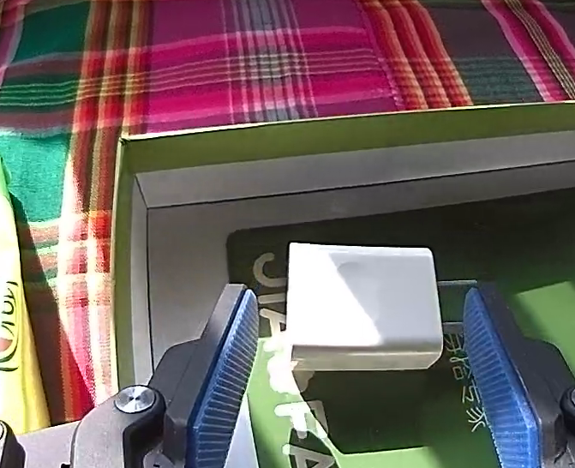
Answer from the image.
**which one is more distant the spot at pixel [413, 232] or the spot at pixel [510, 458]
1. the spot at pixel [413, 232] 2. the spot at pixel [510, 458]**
1

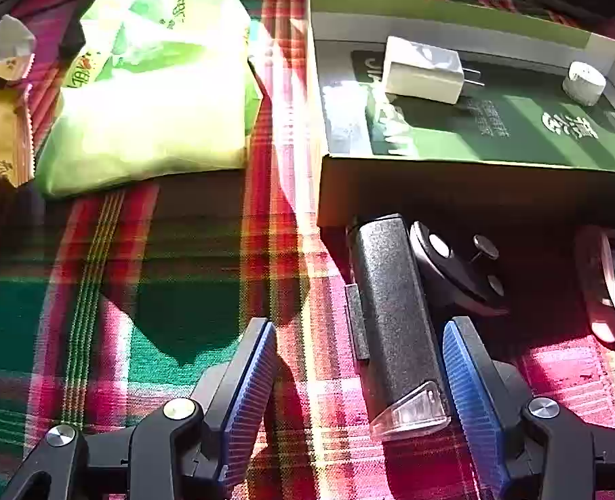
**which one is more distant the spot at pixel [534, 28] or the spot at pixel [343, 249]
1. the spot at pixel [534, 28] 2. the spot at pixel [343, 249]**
1

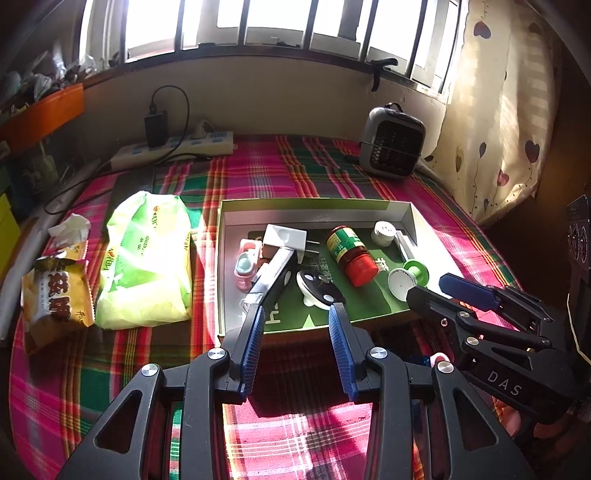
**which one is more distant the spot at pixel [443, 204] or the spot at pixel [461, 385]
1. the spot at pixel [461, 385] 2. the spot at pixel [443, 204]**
2

